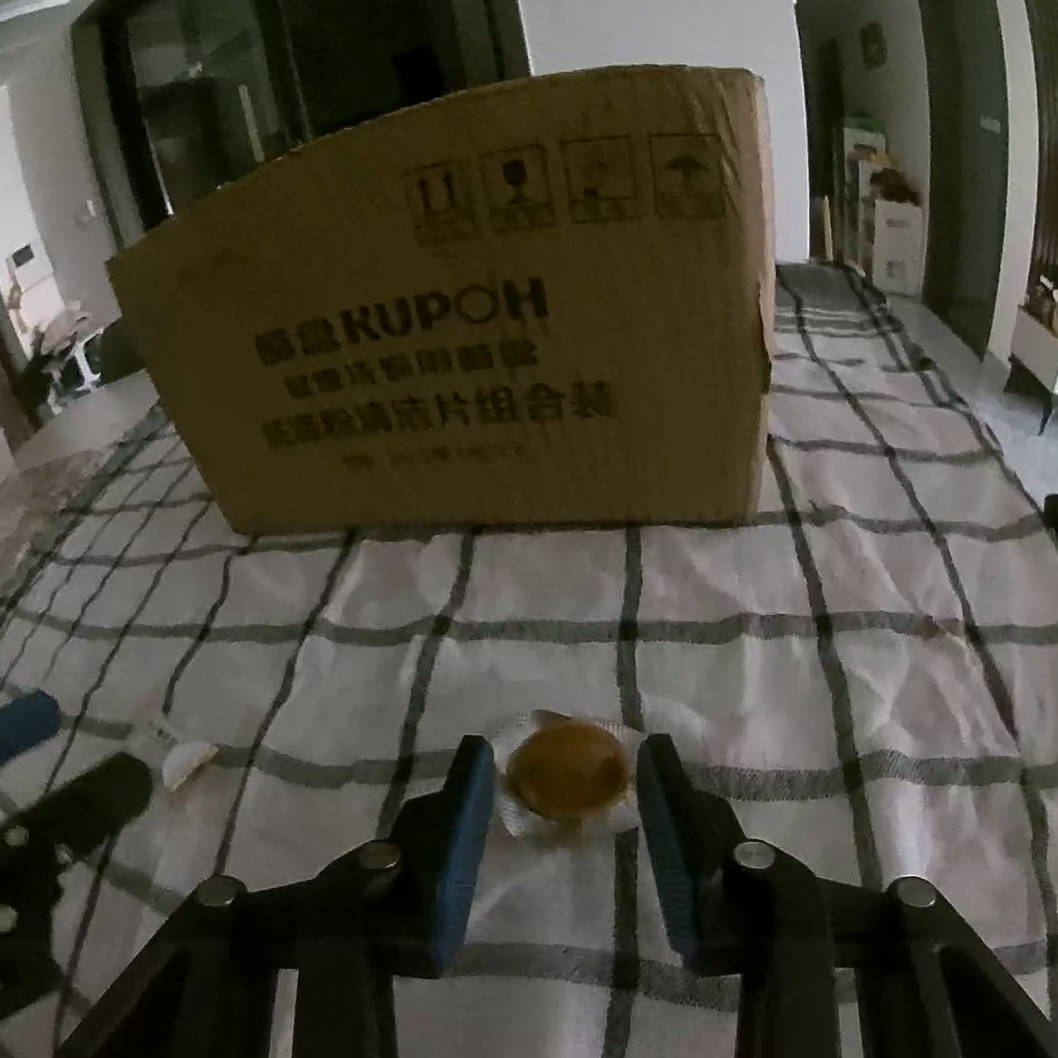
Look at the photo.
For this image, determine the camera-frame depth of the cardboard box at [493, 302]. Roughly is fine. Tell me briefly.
The depth of the cardboard box at [493, 302] is 14 cm.

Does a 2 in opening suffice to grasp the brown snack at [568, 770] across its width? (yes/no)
Yes

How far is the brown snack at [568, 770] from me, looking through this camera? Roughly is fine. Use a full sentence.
The brown snack at [568, 770] has a depth from the camera of 12 cm.

